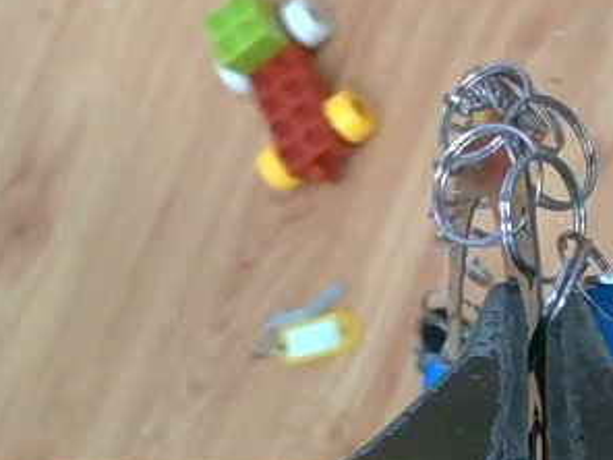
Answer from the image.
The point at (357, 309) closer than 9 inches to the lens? No.
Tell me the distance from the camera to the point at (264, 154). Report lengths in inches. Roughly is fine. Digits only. 19
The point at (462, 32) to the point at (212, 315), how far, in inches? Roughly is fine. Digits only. 8
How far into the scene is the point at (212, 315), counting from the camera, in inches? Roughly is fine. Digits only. 21
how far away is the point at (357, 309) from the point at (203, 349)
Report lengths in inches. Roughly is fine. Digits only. 4
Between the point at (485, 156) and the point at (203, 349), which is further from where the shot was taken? point at (203, 349)
